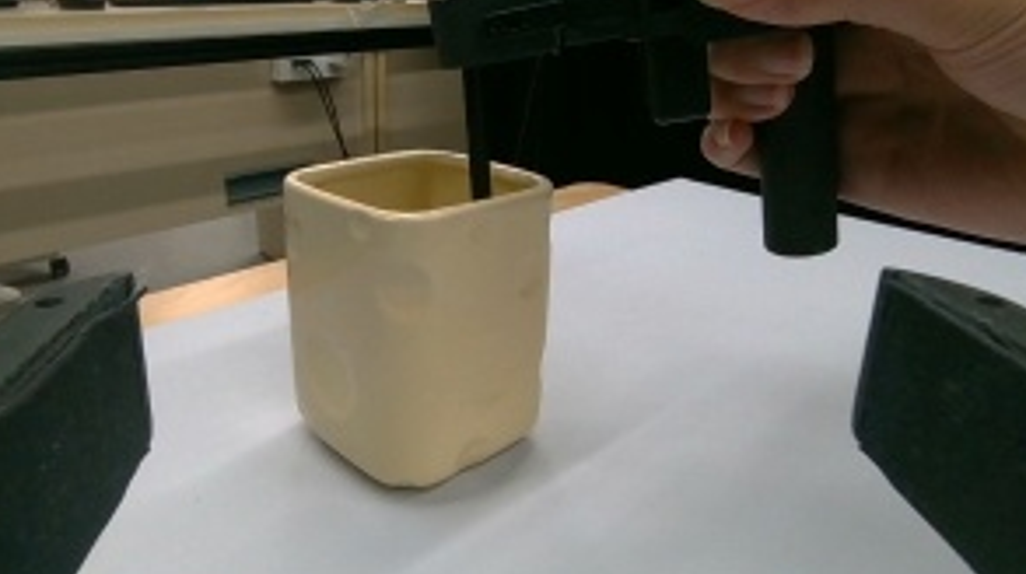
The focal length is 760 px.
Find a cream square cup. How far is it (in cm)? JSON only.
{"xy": [418, 264], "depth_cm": 24.4}
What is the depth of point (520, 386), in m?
0.293
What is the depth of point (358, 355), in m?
0.266
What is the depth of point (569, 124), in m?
1.483
